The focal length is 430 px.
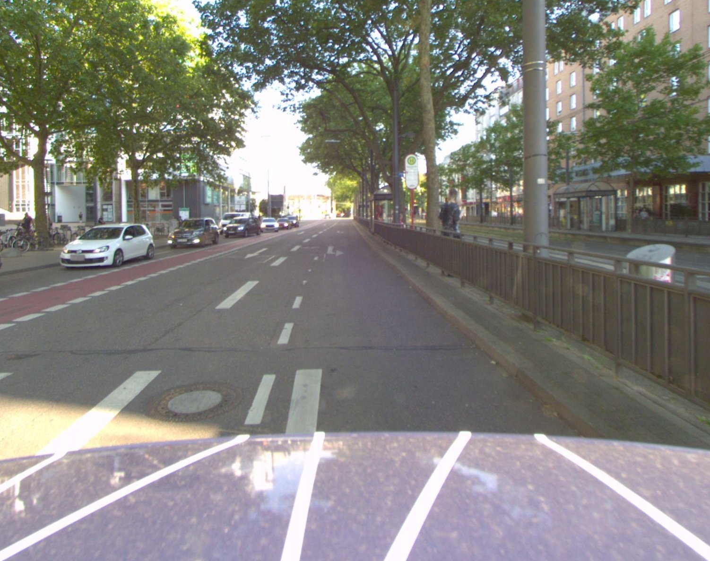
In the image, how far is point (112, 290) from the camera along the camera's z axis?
9931mm

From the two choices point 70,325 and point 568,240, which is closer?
point 70,325

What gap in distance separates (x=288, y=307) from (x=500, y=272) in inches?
147

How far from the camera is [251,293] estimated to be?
931 centimetres

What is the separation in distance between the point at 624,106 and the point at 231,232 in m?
25.8

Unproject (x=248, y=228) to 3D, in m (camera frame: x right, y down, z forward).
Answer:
(-8.56, -4.10, 33.16)

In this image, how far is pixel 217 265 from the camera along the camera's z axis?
14574mm

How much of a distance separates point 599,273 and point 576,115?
191 ft

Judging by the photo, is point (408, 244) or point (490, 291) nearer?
point (490, 291)

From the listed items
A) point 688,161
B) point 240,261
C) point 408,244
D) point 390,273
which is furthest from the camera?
point 688,161

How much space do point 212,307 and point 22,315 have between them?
134 inches

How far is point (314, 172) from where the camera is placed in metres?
43.9

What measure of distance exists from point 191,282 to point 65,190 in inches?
2650

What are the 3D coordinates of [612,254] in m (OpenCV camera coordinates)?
(9.79, -1.12, 17.51)

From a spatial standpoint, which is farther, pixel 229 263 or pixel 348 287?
pixel 229 263

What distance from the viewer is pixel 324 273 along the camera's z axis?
12.1m

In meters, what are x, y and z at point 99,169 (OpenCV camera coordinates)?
(-21.38, -9.16, 33.20)

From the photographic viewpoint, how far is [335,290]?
30.8 ft

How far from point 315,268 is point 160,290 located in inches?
190

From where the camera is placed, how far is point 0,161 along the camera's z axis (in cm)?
2284

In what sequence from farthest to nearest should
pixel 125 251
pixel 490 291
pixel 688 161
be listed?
1. pixel 688 161
2. pixel 125 251
3. pixel 490 291

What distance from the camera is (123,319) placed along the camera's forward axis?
23.4 ft

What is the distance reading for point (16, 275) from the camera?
12551 millimetres
